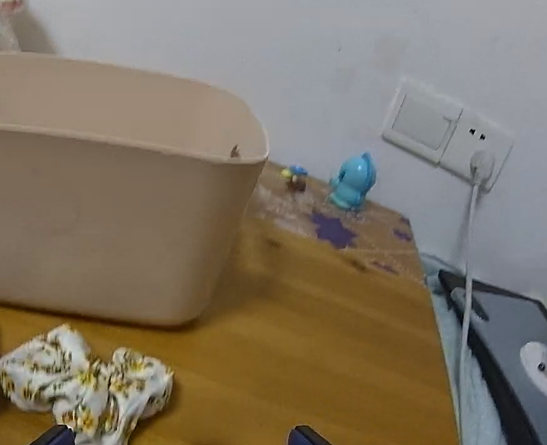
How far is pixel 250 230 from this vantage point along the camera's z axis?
1.369 feet

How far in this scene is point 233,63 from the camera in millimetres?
574

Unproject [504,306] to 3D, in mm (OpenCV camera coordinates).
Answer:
(311, 94, 559)

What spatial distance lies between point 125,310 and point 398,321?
0.228 m

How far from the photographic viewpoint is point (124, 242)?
22.0 centimetres

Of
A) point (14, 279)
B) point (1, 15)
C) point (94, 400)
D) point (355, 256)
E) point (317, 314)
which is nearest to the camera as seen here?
point (94, 400)

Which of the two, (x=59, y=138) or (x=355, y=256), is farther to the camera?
(x=355, y=256)

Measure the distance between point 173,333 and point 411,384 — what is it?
170mm

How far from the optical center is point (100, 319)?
0.255 m

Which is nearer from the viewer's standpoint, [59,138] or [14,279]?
[59,138]

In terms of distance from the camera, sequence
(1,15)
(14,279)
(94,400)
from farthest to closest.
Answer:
(1,15) → (14,279) → (94,400)

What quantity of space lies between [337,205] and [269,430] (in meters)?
0.357

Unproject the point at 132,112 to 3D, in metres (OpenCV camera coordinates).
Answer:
(-0.113, -0.095, 0.369)

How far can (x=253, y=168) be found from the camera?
0.726ft

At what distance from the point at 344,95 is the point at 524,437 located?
437 millimetres

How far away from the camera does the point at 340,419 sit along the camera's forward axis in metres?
0.252

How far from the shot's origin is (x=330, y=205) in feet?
1.794

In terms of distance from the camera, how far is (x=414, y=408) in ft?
0.930

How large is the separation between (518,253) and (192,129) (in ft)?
1.659

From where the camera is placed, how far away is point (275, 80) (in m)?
0.577

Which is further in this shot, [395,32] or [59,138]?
[395,32]

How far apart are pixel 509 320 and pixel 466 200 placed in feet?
0.555

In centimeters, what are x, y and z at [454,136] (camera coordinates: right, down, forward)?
(23.6, -11.9, 57.2)
